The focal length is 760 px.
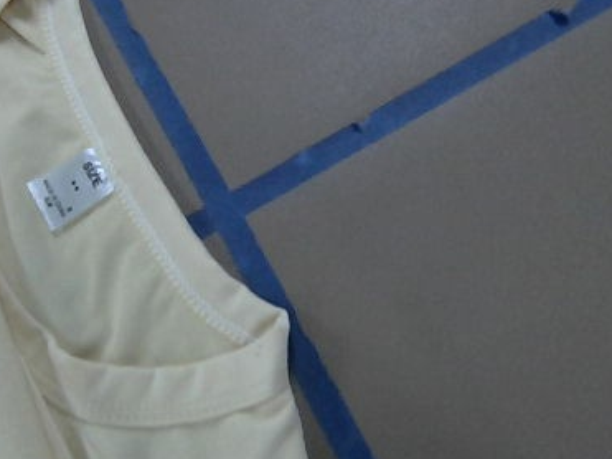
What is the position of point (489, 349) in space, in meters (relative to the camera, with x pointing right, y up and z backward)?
(0.053, -0.035, -0.227)

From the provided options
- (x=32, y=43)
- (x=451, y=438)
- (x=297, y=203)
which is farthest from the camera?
(x=32, y=43)

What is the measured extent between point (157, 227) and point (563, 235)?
0.127 meters

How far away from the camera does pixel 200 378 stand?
0.763 ft

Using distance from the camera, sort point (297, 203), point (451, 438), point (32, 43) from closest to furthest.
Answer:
point (451, 438)
point (297, 203)
point (32, 43)

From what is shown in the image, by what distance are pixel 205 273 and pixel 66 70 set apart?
9.6cm

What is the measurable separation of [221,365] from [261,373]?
0.014m

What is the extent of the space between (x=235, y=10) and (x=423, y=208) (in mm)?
100

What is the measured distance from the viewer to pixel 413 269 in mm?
236

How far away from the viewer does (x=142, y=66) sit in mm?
271

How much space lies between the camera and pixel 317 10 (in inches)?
10.50

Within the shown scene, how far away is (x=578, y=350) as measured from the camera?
22.3 centimetres

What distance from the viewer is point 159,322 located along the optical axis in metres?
0.241

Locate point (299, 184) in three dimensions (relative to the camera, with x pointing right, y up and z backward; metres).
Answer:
(-0.002, 0.015, -0.250)

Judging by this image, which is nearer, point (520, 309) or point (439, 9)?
point (520, 309)

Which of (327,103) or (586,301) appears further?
(327,103)

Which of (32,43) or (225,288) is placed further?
(32,43)

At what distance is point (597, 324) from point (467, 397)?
0.139 ft

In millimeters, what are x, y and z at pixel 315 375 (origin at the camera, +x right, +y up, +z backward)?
(3, -44, -233)

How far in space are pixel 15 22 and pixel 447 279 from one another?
0.613 ft

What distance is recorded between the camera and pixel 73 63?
0.273 meters

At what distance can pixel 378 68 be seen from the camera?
0.843 ft

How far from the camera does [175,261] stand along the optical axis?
0.245 m
